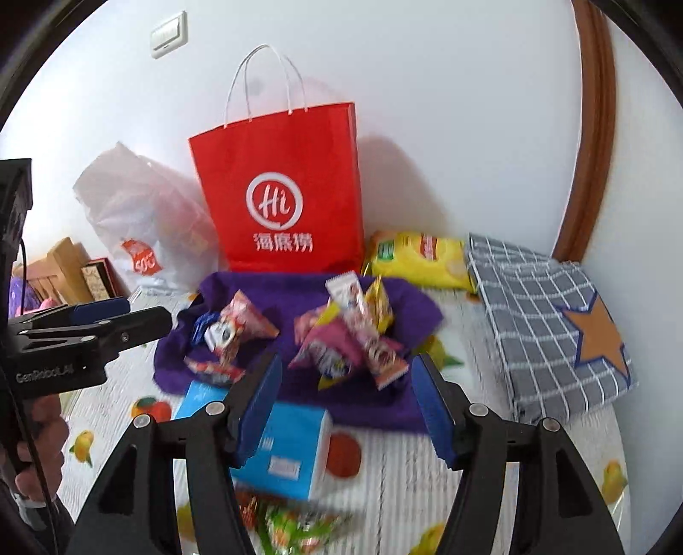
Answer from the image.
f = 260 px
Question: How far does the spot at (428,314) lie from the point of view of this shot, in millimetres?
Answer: It's 337 millimetres away.

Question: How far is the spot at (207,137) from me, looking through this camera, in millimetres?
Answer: The depth is 267 millimetres.

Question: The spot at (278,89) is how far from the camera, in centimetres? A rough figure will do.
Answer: Depth: 32 centimetres.

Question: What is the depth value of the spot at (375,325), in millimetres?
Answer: Depth: 270 millimetres.

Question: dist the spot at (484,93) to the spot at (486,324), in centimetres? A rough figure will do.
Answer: My estimate is 38 centimetres.

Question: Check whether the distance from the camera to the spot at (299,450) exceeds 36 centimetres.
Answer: no

